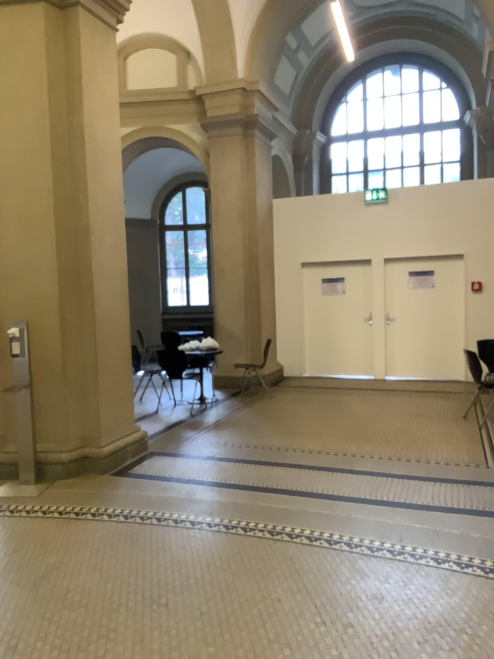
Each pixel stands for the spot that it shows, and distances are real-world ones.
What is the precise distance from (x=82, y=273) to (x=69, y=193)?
68cm

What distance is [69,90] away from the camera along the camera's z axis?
4.67 metres

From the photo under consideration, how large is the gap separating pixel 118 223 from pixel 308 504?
2.89m

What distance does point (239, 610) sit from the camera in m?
2.65

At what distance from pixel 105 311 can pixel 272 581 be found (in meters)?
2.84

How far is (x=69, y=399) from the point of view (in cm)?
475

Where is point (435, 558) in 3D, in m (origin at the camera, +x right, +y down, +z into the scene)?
(1.04, 1.29, 3.08)

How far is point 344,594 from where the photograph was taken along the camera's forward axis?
2756mm

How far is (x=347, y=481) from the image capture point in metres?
4.37

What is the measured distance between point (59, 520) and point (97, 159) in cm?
299

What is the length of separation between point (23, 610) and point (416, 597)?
6.34 ft

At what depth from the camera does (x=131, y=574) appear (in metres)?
3.01

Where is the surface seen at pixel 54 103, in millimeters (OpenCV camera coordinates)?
(-1620, -1875, 4621)

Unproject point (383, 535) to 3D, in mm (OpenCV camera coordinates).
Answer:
(832, 1277, 3400)

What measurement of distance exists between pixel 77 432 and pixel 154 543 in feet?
5.70

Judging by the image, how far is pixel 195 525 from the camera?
3.63m

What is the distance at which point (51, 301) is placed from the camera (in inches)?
182

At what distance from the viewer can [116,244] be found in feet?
16.2
